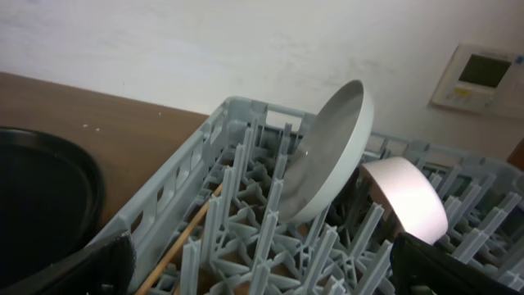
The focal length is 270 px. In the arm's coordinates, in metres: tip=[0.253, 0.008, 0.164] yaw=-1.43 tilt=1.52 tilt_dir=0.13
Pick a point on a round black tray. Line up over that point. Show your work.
Round black tray: pixel (51, 181)
Going straight down, the gripper lands: below the picture
Error right in the picture ≈ -0.247 m
Error up in the picture ≈ 0.215 m
Picture right, in the arm's axes = (cos(yaw), sin(yaw)) = (cos(-1.43), sin(-1.43)) = (0.140, -0.990)
Picture up, in the arm's axes = (-sin(yaw), cos(yaw)) = (0.990, 0.140)
Move = error right · picture right + error up · picture up = -0.247 · (0.140, -0.990) + 0.215 · (0.990, 0.140) = (0.178, 0.275) m
Goal = tip + move = (0.253, 0.008) + (0.178, 0.275) = (0.431, 0.283) m
Distance to move = √(0.178² + 0.275²) = 0.328 m
Lined up to begin with (within 0.02 m)? 0.328 ≥ 0.02, so no
